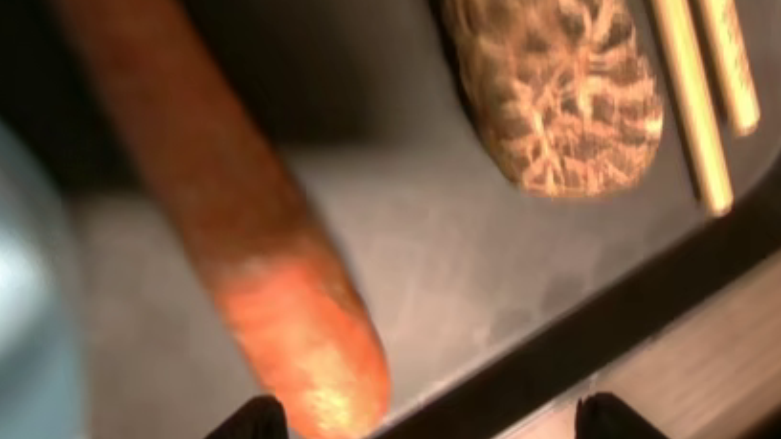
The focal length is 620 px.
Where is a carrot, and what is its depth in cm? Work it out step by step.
Pixel: (223, 186)
Edge pixels: (142, 174), (245, 115)
Apparent size = √((245 − 142)² + (174 − 115)²) = 119 px
Real size ≈ 2.1 cm
Depth = focal length × real size ÷ apparent size = 620 × 2.1 ÷ 119 = 10.9 cm
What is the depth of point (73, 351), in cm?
14.0
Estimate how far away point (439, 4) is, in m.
0.14
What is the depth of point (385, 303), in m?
0.16
